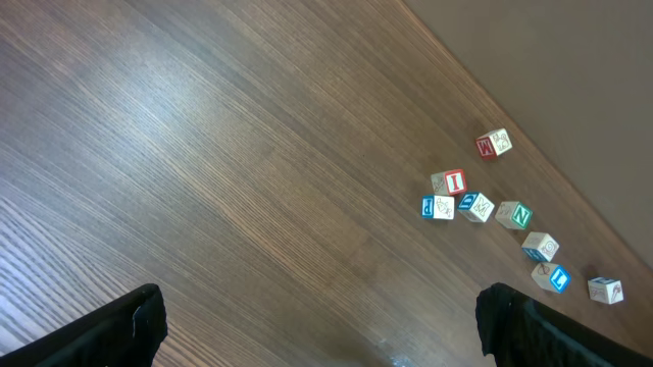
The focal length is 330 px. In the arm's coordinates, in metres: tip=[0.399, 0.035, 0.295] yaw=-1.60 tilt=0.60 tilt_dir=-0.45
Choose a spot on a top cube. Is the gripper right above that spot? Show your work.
Top cube: pixel (493, 143)
Where the gripper would land: (256, 233)
Offset right in the image ≈ 0.316 m
Offset up in the image ≈ 0.126 m
Image right, in the arm's axes = (cos(yaw), sin(yaw)) = (cos(-1.60), sin(-1.60)) = (-0.029, -1.000)
Image up, in the arm's axes = (-sin(yaw), cos(yaw)) = (1.000, -0.029)
Move = offset right × image right + offset up × image up = 0.316 × (-0.029, -1.000) + 0.126 × (1.000, -0.029) = (0.117, -0.320) m
Target = tip + move = (0.399, 0.035) + (0.117, -0.320) = (0.516, -0.285) m
Length of the move = √(0.117² + (-0.320)²) = 0.341 m
Lined up (within 0.02 m)? 0.341 ≥ 0.02, so no
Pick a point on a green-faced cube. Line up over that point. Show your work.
Green-faced cube: pixel (513, 215)
Where the gripper would land: (256, 233)
Offset right in the image ≈ 0.349 m
Offset up in the image ≈ 0.026 m
Image right, in the arm's axes = (cos(yaw), sin(yaw)) = (cos(-1.60), sin(-1.60)) = (-0.029, -1.000)
Image up, in the arm's axes = (-sin(yaw), cos(yaw)) = (1.000, -0.029)
Move = offset right × image right + offset up × image up = 0.349 × (-0.029, -1.000) + 0.026 × (1.000, -0.029) = (0.016, -0.350) m
Target = tip + move = (0.399, 0.035) + (0.016, -0.350) = (0.415, -0.315) m
Length of the move = √(0.016² + (-0.350)²) = 0.350 m
Lined up before moving (within 0.02 m)? 0.350 ≥ 0.02, so no
